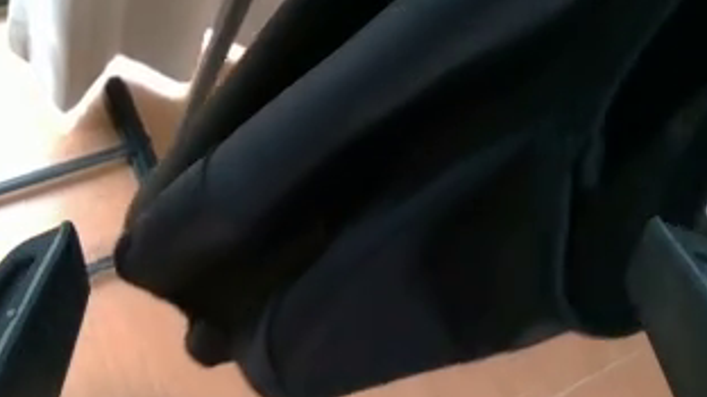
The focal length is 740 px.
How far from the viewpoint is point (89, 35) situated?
95.0 centimetres

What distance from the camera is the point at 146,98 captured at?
1244 mm

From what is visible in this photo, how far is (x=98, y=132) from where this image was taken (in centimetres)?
119.0

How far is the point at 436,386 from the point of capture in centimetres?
128.0

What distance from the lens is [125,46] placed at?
3.617ft

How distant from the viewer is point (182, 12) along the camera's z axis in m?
1.007

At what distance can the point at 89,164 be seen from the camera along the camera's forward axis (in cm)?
116.1

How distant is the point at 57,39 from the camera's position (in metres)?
0.911

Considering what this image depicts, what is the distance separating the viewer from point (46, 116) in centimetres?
117.2
